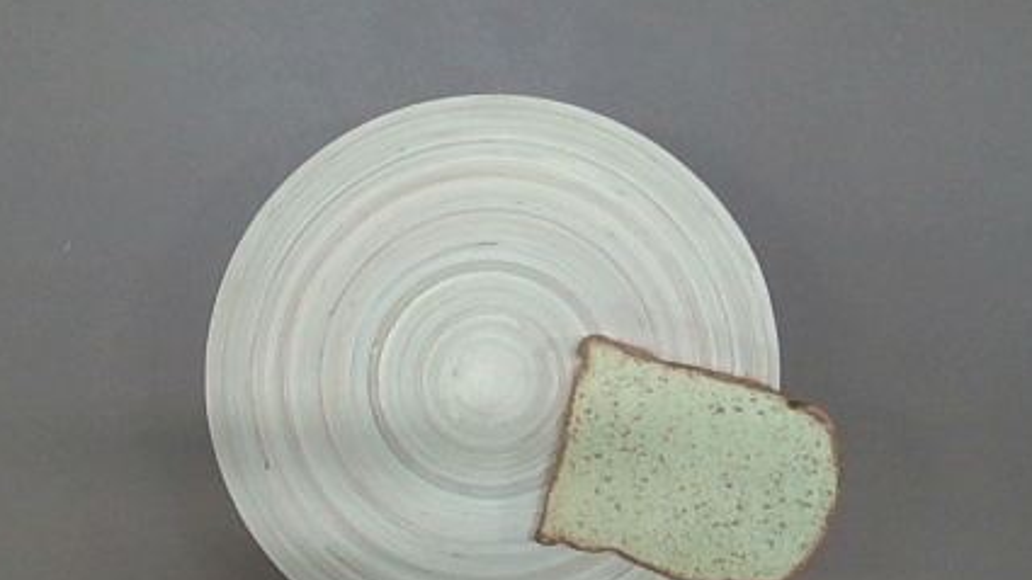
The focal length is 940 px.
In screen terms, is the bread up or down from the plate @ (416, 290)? down
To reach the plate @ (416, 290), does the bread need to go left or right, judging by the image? left
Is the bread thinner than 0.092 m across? no
